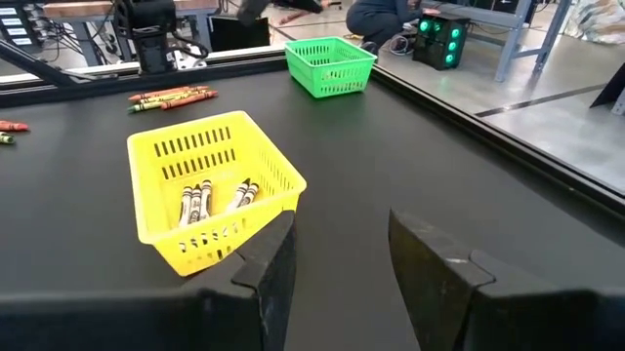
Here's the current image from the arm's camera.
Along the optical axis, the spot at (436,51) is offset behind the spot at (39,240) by 117.5 inches.
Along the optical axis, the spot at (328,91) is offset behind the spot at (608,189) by 8.6 inches.
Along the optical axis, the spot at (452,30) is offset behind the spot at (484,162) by 106.3 inches.
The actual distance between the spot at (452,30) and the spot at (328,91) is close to 123.7 inches.
